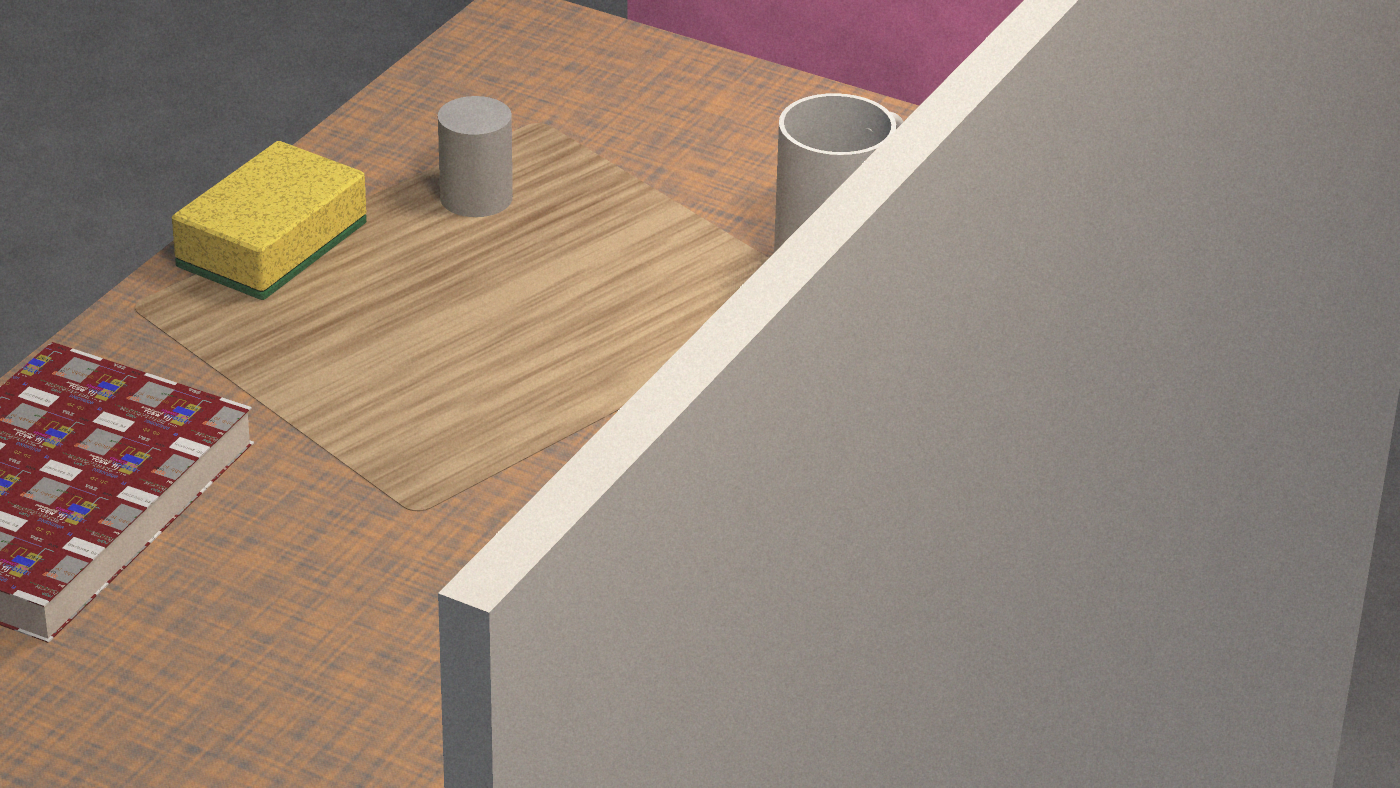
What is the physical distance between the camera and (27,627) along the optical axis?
1890mm

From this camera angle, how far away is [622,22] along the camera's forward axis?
244.3 cm

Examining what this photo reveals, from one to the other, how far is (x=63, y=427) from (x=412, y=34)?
1.76 m

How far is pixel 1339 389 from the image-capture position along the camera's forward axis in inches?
84.36

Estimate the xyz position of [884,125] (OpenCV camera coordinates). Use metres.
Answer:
(0.113, -0.165, 2.133)

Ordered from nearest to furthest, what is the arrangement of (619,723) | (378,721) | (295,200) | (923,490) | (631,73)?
(619,723)
(923,490)
(378,721)
(295,200)
(631,73)

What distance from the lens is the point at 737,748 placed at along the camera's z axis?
139.1 centimetres

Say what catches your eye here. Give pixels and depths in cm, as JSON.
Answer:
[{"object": "sponge", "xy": [269, 220], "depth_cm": 215.7}, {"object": "book", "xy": [96, 476], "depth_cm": 196.3}]

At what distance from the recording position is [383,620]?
1906mm

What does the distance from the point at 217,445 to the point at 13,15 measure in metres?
1.84

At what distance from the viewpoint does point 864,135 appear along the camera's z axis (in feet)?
7.06

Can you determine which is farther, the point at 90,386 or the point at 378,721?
the point at 90,386

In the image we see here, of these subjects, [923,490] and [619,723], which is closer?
[619,723]

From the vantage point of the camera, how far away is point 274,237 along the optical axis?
2.14 meters

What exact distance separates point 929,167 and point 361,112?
3.316 ft

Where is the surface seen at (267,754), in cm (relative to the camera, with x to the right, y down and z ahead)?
(-22.6, 18.8, 181.6)

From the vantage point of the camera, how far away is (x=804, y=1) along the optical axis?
8.613 ft

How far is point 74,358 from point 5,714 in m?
0.29
